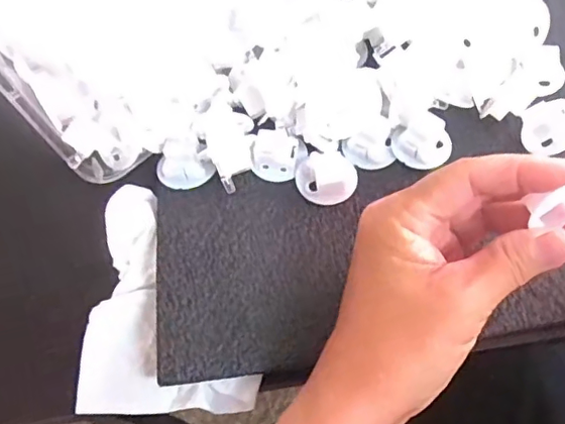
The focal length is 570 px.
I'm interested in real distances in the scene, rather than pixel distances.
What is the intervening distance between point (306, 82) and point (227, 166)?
6.7 centimetres

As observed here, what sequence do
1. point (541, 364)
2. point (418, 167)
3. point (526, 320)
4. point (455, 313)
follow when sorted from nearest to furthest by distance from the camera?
point (455, 313), point (526, 320), point (418, 167), point (541, 364)

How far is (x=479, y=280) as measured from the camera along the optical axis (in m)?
0.219

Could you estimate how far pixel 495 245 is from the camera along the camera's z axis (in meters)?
0.227

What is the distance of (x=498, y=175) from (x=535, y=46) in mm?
146

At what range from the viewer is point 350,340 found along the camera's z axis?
22.7 cm

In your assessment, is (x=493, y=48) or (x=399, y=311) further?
(x=493, y=48)

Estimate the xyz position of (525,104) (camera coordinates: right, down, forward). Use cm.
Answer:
(13.3, -5.9, 30.1)

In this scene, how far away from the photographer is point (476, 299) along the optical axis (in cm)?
21.8

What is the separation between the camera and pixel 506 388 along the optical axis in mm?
398

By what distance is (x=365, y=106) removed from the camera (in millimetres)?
309

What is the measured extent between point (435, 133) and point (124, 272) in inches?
7.17

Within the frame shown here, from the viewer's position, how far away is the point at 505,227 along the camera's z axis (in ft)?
0.823

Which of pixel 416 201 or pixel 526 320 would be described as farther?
pixel 526 320

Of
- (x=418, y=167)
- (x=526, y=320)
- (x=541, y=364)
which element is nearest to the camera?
(x=526, y=320)

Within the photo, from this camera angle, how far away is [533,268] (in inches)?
8.80

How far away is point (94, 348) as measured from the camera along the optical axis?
292 millimetres

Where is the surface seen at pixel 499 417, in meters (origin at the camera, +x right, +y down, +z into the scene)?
(0.156, 0.147, 0.393)

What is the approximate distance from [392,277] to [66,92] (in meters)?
0.207

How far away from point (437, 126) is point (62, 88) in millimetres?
204

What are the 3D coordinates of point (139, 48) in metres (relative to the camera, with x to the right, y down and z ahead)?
(-0.081, -0.094, 0.338)

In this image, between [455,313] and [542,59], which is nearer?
[455,313]

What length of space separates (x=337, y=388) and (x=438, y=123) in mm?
159
